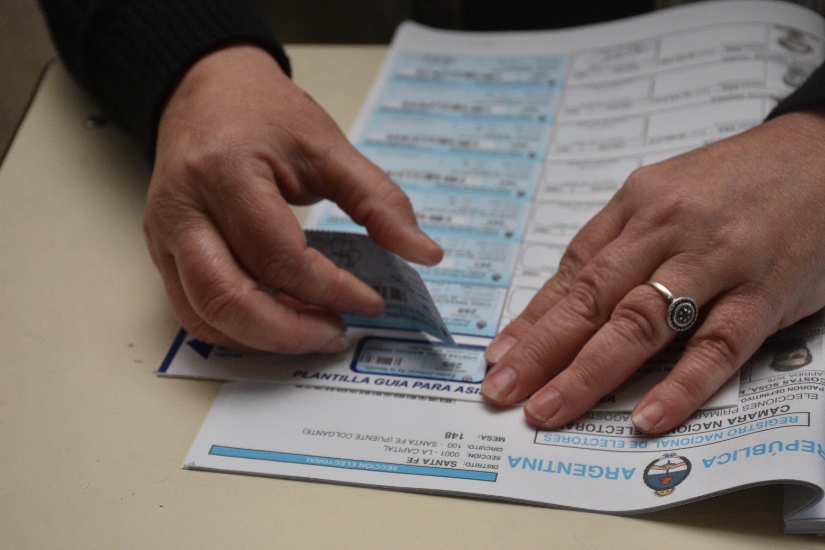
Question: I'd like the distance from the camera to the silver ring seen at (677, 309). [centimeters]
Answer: The camera is 37.6 cm from the silver ring seen at (677, 309).

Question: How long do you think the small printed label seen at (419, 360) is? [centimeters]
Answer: I make the small printed label seen at (419, 360) about 4.9 cm.

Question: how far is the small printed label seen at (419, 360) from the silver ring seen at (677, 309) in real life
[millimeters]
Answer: Somewhere around 96 mm.

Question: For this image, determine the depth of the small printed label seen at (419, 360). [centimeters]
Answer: I'd estimate 40.9 cm.

